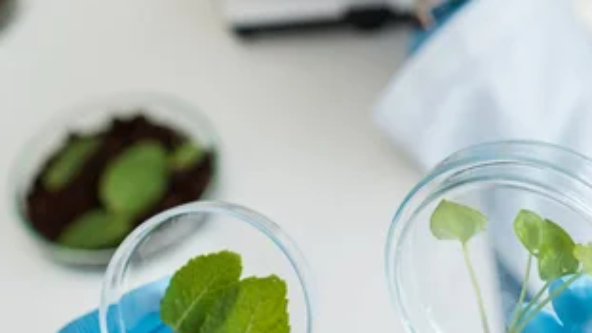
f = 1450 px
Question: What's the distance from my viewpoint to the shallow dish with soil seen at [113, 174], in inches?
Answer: ~28.1 inches

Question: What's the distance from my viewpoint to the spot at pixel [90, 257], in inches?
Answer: ~27.3 inches

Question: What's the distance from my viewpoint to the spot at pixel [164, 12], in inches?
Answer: ~32.7 inches

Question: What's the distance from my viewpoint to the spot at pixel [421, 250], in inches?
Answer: ~24.9 inches

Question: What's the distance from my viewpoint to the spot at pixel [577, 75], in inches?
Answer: ~29.6 inches

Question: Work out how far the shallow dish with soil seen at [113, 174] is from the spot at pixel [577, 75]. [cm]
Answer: ~24.2 centimeters

